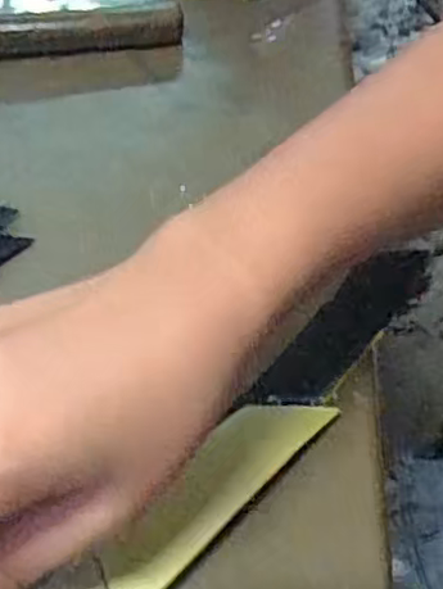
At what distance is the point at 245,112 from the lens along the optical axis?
1.376 feet

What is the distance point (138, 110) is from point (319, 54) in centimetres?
11.7

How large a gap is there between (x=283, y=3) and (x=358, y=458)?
0.321m

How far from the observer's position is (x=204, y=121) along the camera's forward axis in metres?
0.414

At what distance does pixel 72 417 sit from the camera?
7.61 inches

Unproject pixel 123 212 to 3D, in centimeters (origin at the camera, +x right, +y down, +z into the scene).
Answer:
(-4.7, -3.9, 36.8)

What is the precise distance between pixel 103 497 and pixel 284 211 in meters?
0.100

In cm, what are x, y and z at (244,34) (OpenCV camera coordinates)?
(1.3, -15.6, 46.8)

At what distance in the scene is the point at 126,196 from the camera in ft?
1.225

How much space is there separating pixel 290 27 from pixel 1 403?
35.4 centimetres

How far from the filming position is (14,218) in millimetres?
358

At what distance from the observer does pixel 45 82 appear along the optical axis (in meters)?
0.447

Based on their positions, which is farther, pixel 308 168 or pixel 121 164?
pixel 121 164

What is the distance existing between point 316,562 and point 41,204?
0.208 m

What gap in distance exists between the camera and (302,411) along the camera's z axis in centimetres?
28.8

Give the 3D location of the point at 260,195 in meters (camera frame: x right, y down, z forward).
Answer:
(0.012, -0.031, 0.244)

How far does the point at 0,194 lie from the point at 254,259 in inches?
7.36

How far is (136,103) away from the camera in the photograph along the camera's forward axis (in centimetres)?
42.0

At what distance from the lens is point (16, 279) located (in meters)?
0.336
